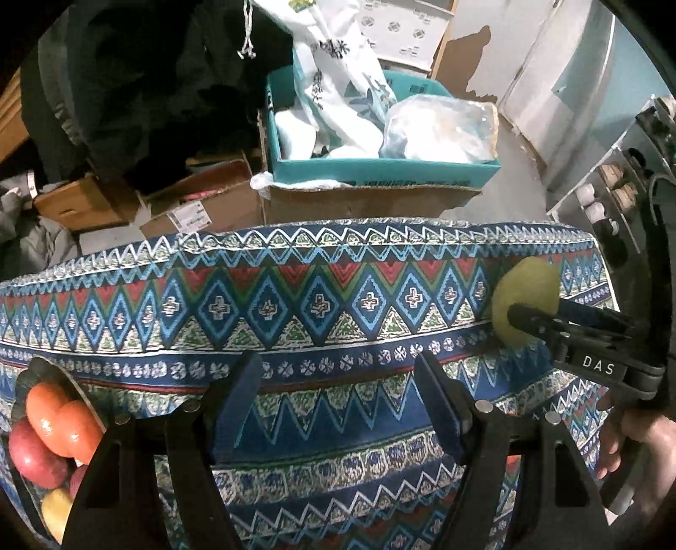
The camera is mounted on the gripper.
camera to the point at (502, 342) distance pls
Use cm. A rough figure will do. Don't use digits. twenty-one centimetres
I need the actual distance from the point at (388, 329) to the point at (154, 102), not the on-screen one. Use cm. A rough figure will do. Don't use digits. forty-five centimetres
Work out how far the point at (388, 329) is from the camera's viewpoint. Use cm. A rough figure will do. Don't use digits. nineteen centimetres
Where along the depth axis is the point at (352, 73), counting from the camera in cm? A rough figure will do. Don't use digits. twenty-four centimetres
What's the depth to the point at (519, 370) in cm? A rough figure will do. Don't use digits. twenty centimetres
